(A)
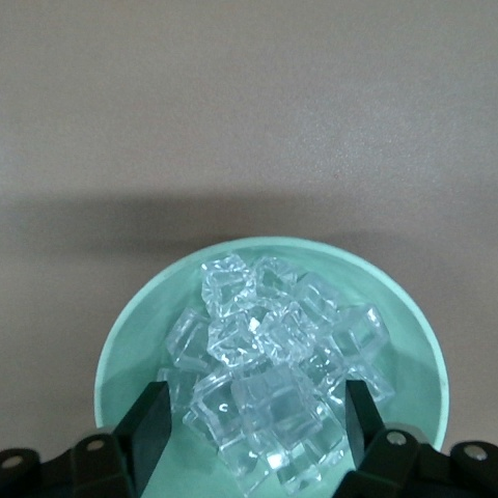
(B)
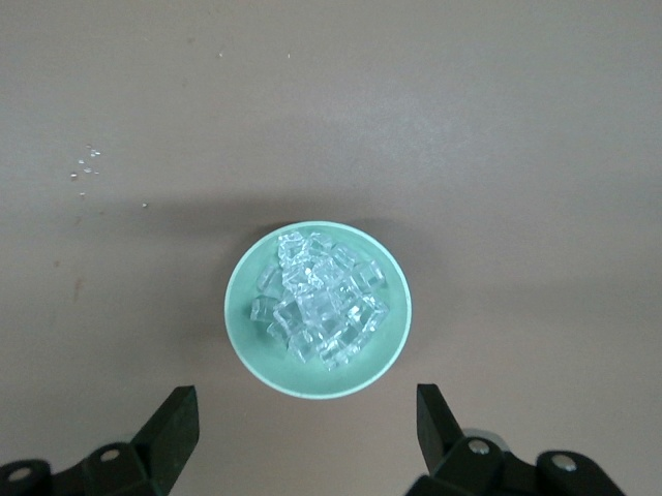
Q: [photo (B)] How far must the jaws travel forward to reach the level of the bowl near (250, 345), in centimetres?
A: The approach depth from the fingertips to the bowl near (250, 345) is about 14.0 centimetres.
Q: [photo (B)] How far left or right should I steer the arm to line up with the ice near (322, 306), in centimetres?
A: I need to move sideways to line up with the ice near (322, 306), and the move is 0.4 centimetres right.
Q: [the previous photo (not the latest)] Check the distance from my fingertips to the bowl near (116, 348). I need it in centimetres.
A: Straight-line range from the fingertips to the bowl near (116, 348): 5.8 centimetres.
